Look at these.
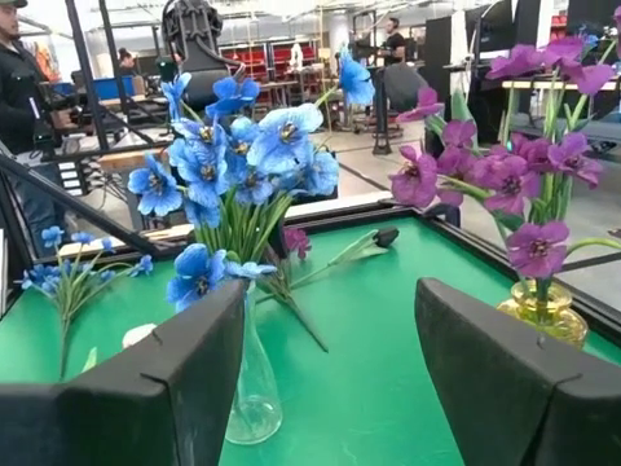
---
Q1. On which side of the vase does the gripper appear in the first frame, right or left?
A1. left

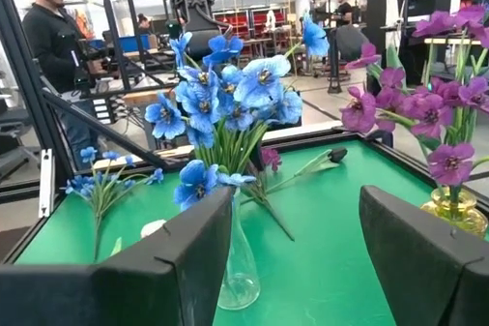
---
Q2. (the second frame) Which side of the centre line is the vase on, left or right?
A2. right

